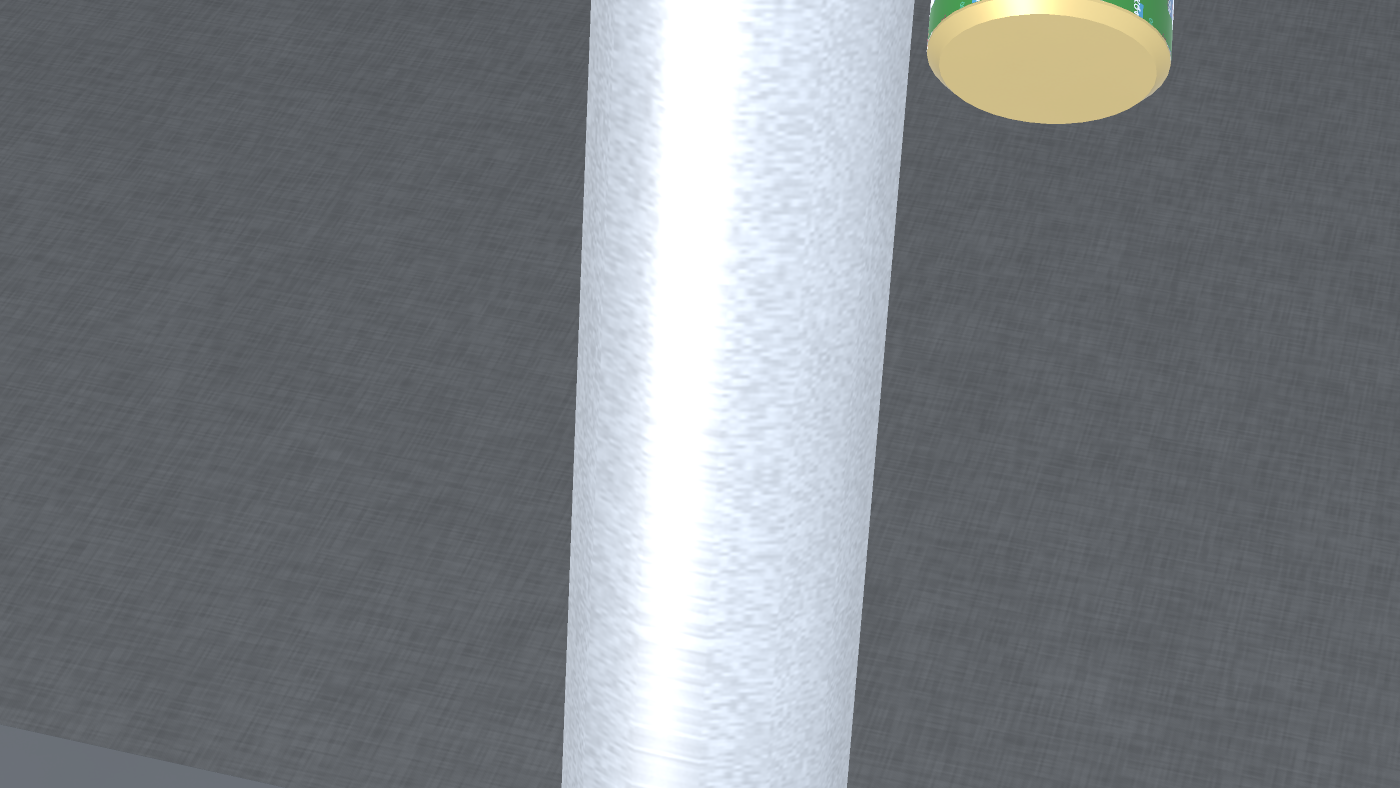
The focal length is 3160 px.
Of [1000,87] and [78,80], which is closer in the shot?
[1000,87]

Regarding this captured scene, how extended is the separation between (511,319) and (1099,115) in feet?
4.746

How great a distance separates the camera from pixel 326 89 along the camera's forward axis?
8.727 feet

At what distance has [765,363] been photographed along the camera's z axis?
47.4cm

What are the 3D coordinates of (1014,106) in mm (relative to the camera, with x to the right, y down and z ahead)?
(98, -89, 983)

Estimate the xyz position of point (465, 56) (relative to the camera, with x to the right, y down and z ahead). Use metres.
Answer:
(-0.201, -0.289, 2.703)

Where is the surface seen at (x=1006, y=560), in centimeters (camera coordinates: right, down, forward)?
(21.2, 11.5, 218.6)

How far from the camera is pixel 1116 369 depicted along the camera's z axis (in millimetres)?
2360

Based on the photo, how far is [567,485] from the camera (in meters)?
2.247

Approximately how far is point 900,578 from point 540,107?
0.655m

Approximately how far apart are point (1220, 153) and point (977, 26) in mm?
1690

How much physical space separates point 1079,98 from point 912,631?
1.181 m

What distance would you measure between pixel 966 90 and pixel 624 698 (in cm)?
50.2

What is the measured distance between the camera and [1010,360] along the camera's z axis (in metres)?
2.368

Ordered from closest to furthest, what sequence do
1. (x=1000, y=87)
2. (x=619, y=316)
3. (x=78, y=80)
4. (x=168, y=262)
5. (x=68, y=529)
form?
(x=619, y=316) → (x=1000, y=87) → (x=68, y=529) → (x=168, y=262) → (x=78, y=80)

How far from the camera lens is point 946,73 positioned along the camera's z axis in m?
0.969

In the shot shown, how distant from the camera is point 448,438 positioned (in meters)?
2.288

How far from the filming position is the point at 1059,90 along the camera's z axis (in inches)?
38.23

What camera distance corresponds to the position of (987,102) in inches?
38.68

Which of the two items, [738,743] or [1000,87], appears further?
[1000,87]

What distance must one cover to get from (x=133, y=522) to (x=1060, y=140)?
0.853 m

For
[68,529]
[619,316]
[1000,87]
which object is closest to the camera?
[619,316]

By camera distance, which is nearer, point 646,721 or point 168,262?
point 646,721
